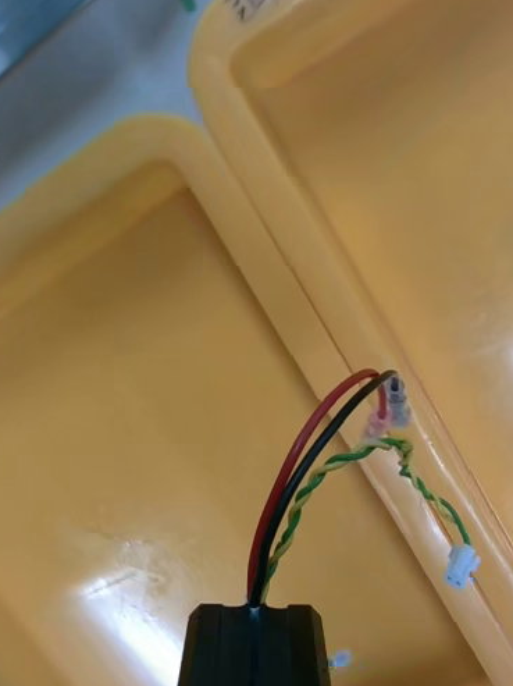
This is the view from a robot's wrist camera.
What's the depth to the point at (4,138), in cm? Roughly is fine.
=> 26 cm
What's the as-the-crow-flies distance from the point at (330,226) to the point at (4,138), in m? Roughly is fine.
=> 0.16 m
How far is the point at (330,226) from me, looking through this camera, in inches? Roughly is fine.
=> 10 in
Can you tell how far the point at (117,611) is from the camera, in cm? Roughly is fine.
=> 31 cm
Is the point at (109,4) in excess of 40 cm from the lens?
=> No
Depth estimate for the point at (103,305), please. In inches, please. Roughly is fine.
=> 11 in
